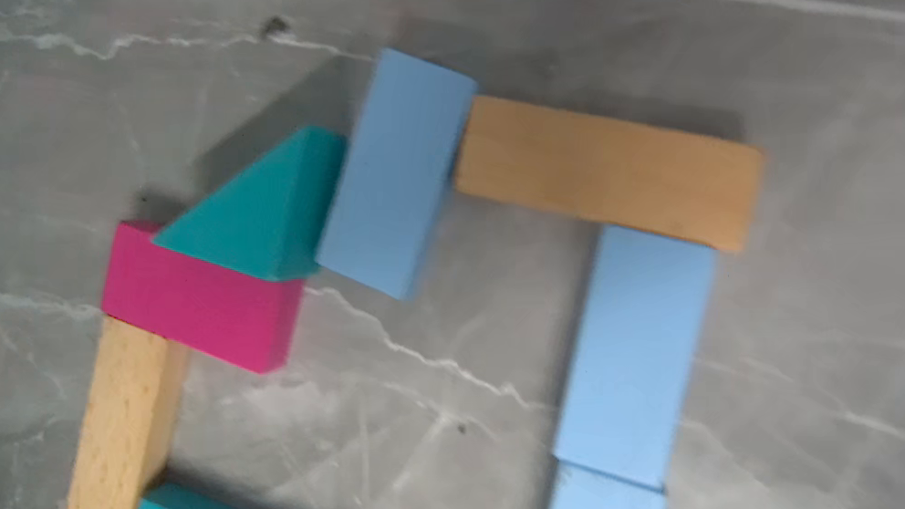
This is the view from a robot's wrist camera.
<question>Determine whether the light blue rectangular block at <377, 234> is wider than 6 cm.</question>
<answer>no</answer>
